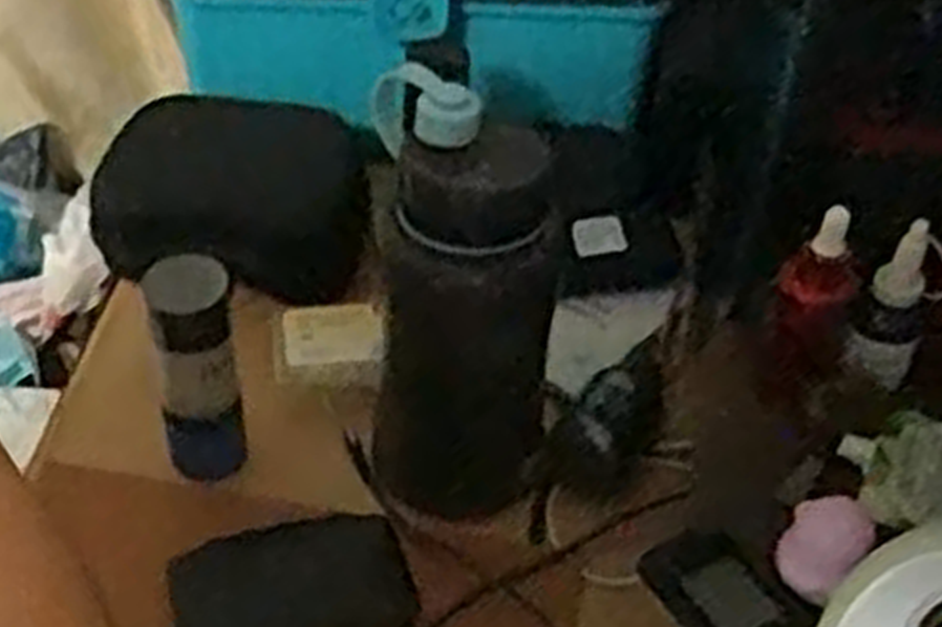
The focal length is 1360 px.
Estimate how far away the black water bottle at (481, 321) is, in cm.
67.4
